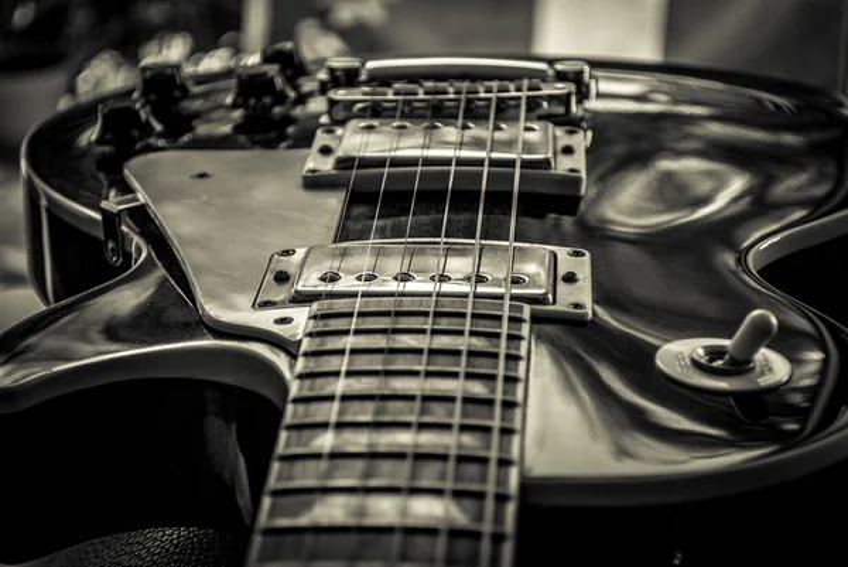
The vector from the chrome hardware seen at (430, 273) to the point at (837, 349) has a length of 4.4 in.
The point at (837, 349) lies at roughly 17.7 in from the camera.
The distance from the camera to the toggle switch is 17.2 in.
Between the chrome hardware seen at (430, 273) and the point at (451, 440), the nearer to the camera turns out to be the point at (451, 440).
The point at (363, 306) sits 17.6 in from the camera.
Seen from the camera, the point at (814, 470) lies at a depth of 15.8 in.
